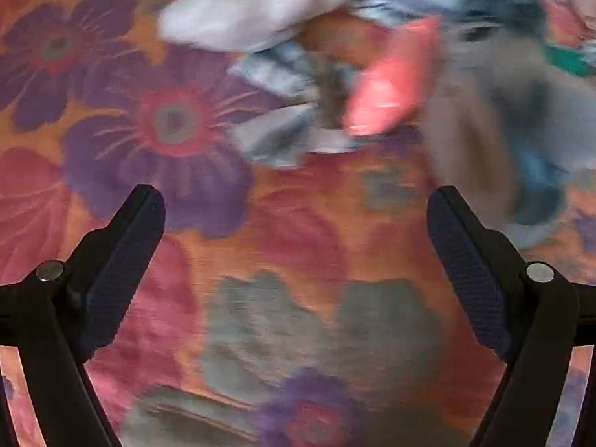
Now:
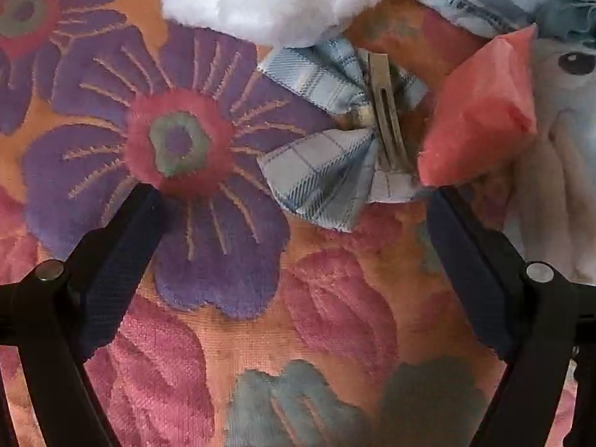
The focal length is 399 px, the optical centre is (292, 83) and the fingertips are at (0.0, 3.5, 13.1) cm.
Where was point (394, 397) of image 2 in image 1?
[347, 307]
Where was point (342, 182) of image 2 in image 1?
[292, 140]
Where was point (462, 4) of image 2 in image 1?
[401, 14]
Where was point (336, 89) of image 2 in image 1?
[290, 79]
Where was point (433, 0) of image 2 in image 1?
[375, 13]
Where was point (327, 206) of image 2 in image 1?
[279, 155]
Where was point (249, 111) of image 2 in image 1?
[227, 99]
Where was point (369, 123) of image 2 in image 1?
[314, 99]
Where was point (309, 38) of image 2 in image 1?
[260, 42]
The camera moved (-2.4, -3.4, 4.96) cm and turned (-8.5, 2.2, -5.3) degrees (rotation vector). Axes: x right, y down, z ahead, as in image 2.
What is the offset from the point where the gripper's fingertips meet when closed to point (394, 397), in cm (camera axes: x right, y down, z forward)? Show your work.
Same point in image 1: (347, 307)
Lens distortion: too large to triangulate
Depth ≈ 9.4 cm
Right of the camera ≈ 3.2 cm
Down from the camera ≈ 9.9 cm
Offset = (right, down, depth) − fingertips = (3.2, 9.9, 9.4) − (0.0, 3.5, 13.1) = (3.2, 6.4, -3.7) cm
Would closing now pinch that exact spot? no
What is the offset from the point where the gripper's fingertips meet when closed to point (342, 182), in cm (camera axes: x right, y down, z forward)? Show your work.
Same point in image 1: (292, 140)
Lens distortion: small
Corrected for the turn = (292, 140) rotated by (8.5, -2.2, 5.3) degrees = (274, 80)
Shift in y = 80 − 182 = -102 px
Pixels from centre = 80 − 83 = -3 px
Depth = (focal length × move down − pixels from centre × move ahead) ÷ shift = (399 × (-3.4) − (-3) × 4.96) ÷ (-102) = (-1356.6 − (-14.88)) ÷ (-102) = -1341.72 ÷ (-102) = 13.2 cm
Right of the camera = (x − centre x) × depth ÷ focal length = (342 − 292) × 13.2 ÷ 399 = 1.7 cm
Down from the camera = (y − centre y) × depth ÷ focal length = (182 − 83) × 13.2 ÷ 399 = 3.3 cm
Offset = (right, down, depth) − fingertips = (1.7, 3.3, 13.2) − (0.0, 3.5, 13.1) = (1.7, -0.2, 0.1) cm
Would closing now pinch that exact spot? yes
